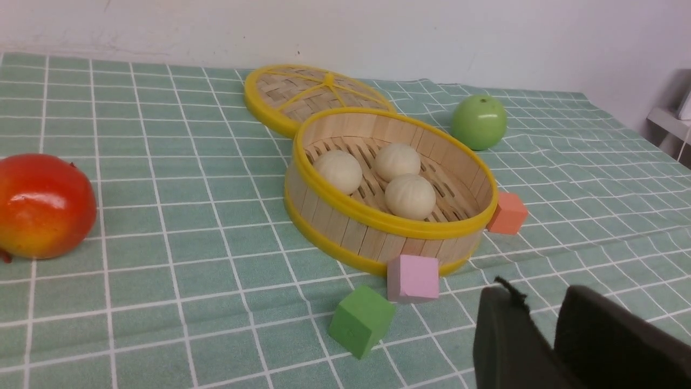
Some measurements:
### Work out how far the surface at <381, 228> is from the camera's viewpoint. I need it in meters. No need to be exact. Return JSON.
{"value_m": 0.42}

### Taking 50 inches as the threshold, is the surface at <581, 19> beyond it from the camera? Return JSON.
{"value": false}

